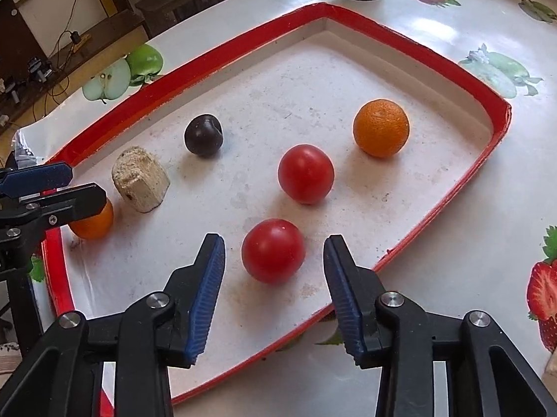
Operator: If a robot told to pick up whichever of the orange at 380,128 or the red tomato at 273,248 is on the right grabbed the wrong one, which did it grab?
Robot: The red tomato
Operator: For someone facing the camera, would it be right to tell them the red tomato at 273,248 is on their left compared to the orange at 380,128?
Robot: No
